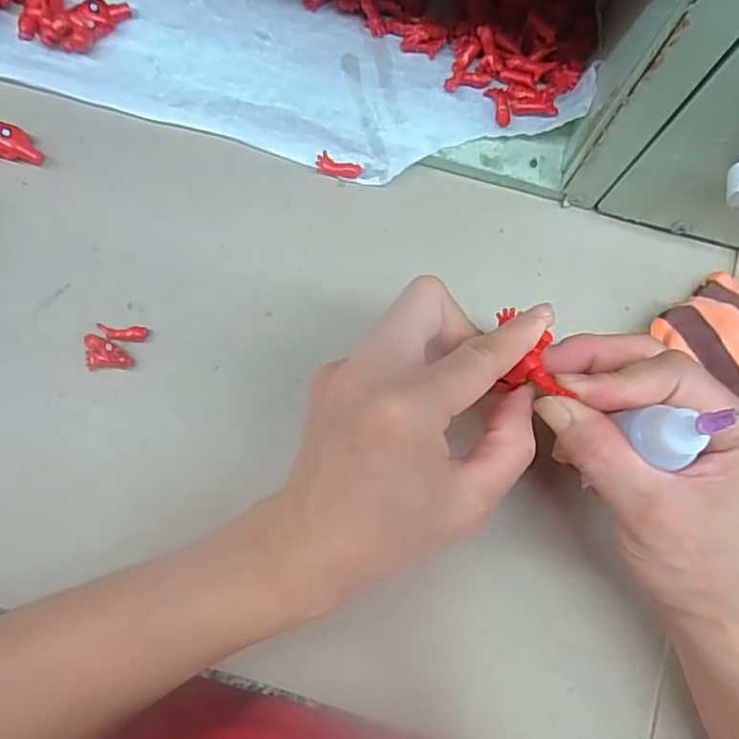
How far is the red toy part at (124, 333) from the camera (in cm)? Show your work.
Endpoints: (98, 329), (150, 332)
Real span ≈ 2.5 cm
Span in the image = sqrt((150 - 98)^2 + (332 - 329)^2) = 52 px
Focal length ≈ 610 px
Distance from the camera = focal length * real span / span in the image = 610 * 2.5 / 52 = 29.3 cm
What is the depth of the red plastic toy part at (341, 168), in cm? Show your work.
Endpoints: (316, 159), (359, 176)
Real span ≈ 2.4 cm
Span in the image = sqrt((359 - 316)^2 + (176 - 159)^2) = 46 px
Distance from the camera = focal length * real span / span in the image = 610 * 2.4 / 46 = 31.8 cm
